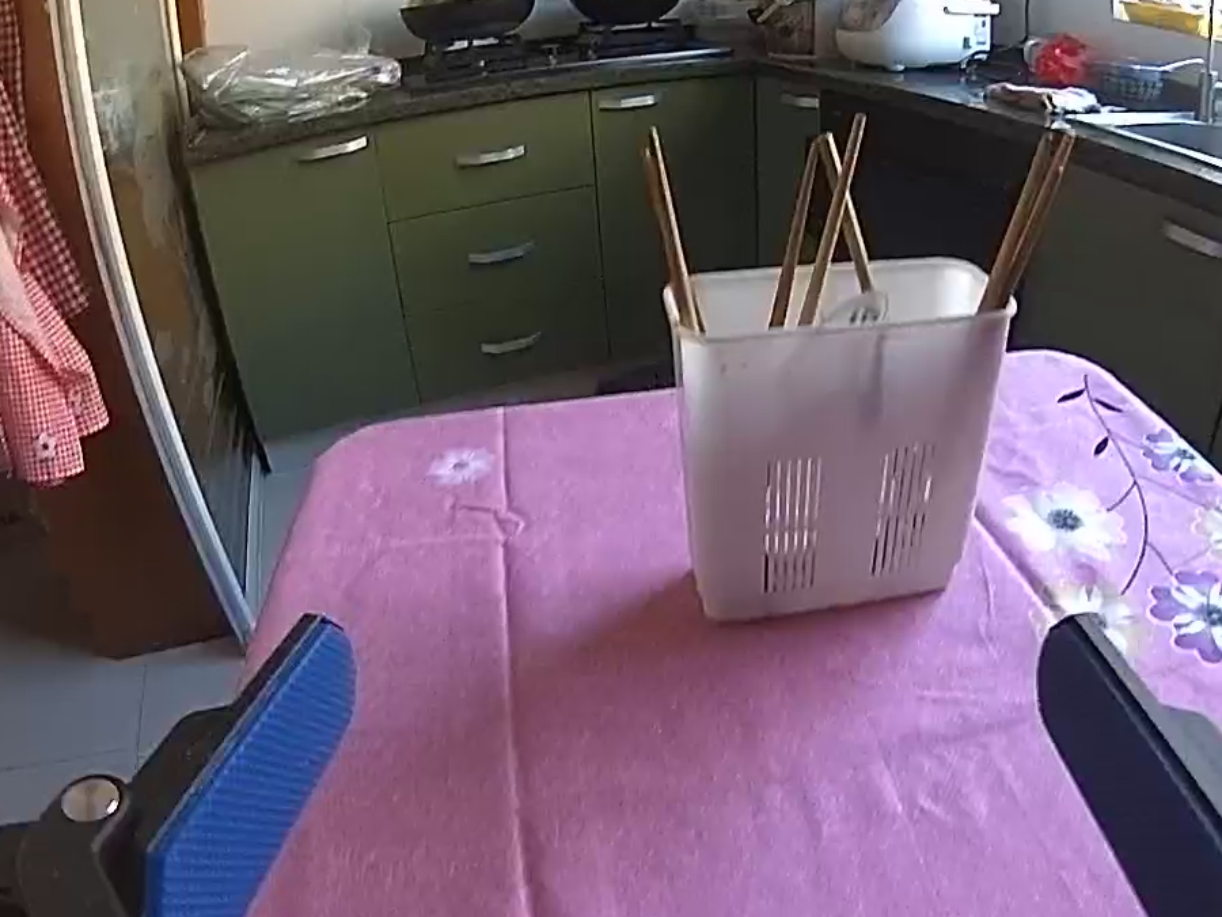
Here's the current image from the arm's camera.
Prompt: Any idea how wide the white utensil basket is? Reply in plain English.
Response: Just about 0.136 meters.

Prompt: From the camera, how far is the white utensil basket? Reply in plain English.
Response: That's 0.351 meters.

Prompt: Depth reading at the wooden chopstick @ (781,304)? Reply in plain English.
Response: Depth: 0.371 meters.

